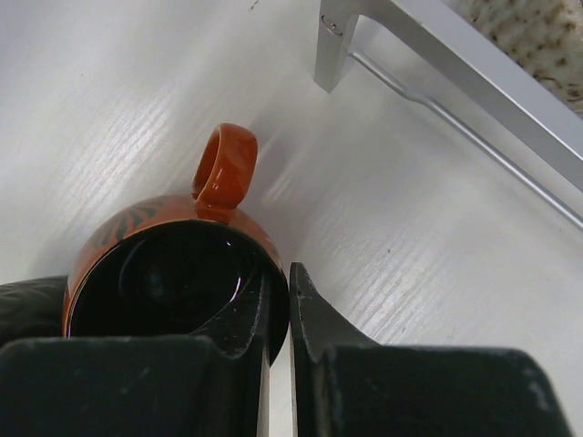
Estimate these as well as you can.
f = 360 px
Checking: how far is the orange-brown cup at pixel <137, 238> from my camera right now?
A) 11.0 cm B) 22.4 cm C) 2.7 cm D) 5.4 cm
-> A
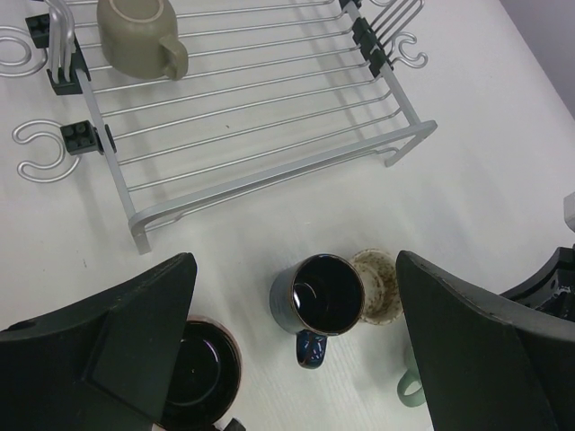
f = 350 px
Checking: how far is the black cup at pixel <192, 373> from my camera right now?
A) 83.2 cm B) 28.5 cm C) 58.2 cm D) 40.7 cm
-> B
